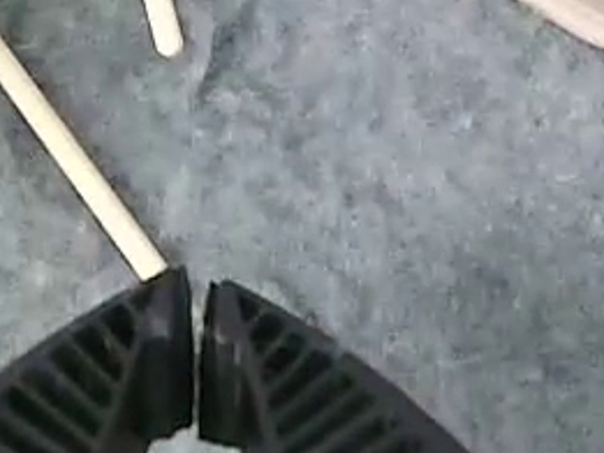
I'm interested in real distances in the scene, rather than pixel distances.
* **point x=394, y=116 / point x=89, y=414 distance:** 12 centimetres.
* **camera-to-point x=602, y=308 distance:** 21 centimetres.
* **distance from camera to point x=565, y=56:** 21 centimetres.
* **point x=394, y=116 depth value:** 21 centimetres.
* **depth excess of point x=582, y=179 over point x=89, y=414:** 10 centimetres.
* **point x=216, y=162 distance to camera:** 21 centimetres.
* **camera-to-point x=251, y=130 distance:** 21 centimetres.
